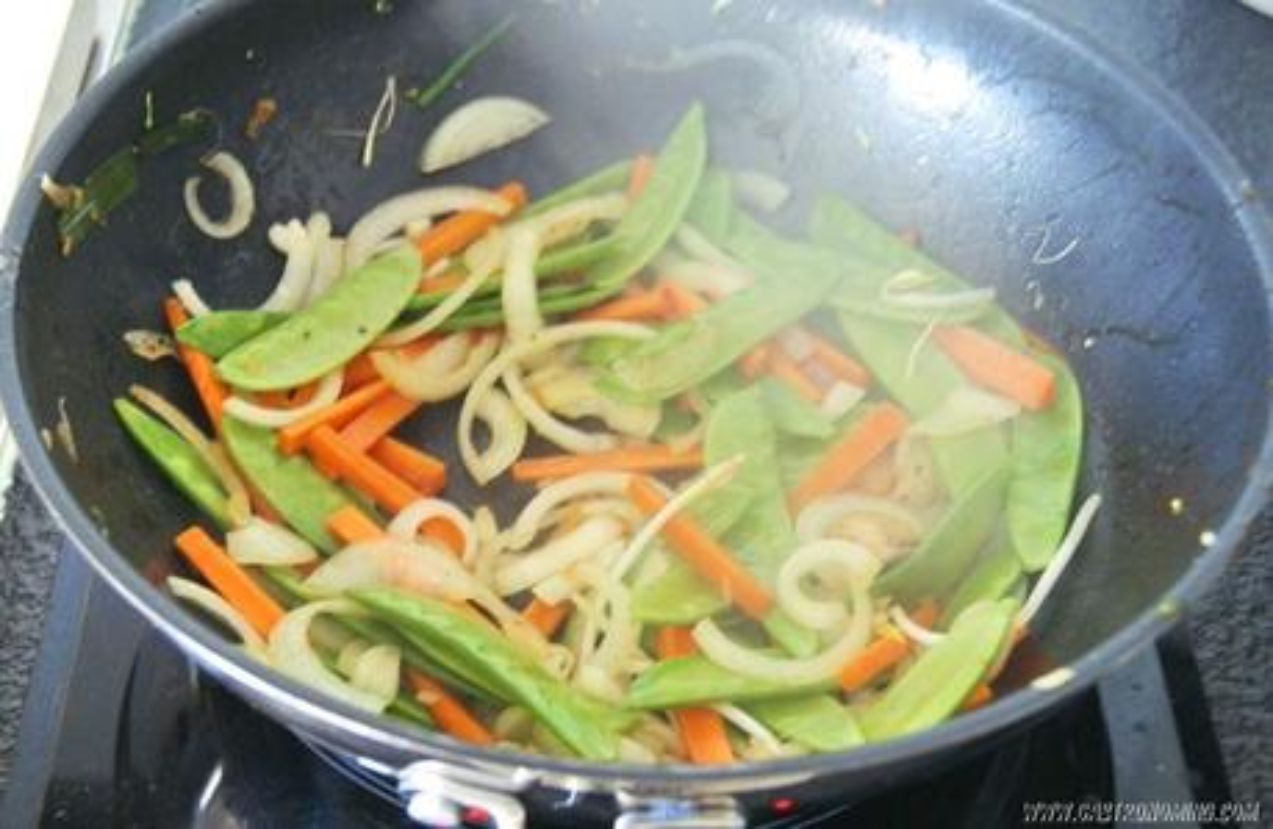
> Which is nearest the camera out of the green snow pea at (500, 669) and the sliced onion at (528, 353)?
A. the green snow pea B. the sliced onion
A.
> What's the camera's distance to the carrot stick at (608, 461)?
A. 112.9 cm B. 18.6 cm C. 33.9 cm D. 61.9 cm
D.
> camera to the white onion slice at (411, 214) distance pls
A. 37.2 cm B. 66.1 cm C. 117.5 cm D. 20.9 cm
B.
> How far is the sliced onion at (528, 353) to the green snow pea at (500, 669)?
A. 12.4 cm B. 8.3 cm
A.
